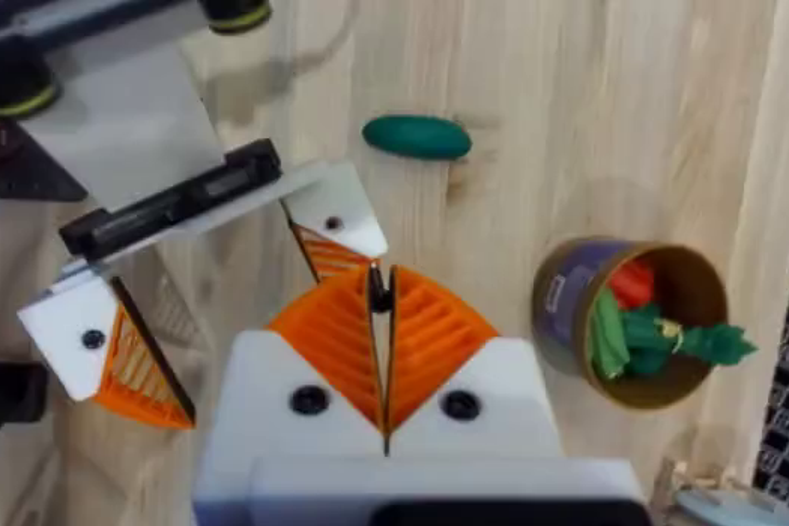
More than 0.7 inches wide: is that true of the green oblong vegetable at (414, 136)? True or false?
Answer:
True.
How much length does the green oblong vegetable at (414, 136) have?
Answer:
3.5 inches.
how far between the green oblong vegetable at (414, 136) and the bucket at (577, 269)
Answer:
6.9 inches.
